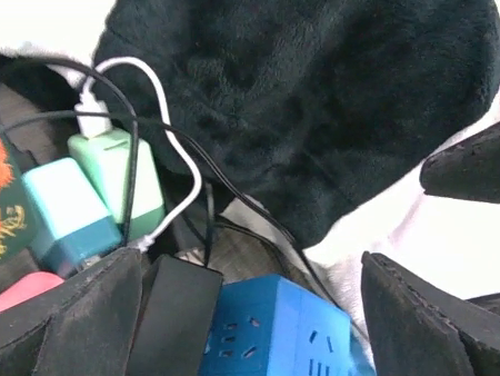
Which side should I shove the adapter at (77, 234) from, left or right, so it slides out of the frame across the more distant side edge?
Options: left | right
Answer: left
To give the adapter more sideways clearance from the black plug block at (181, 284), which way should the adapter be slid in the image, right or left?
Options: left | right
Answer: left
